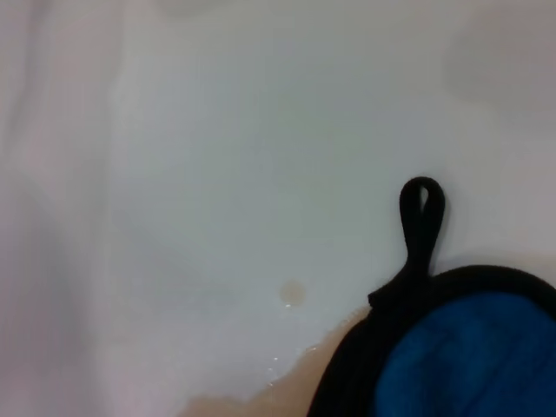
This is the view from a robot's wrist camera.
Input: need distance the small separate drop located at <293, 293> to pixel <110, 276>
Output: About 8 cm.
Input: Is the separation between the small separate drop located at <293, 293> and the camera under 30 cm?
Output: Yes.
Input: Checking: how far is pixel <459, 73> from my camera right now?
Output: About 20 cm.
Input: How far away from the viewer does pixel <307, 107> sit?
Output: About 21 cm.
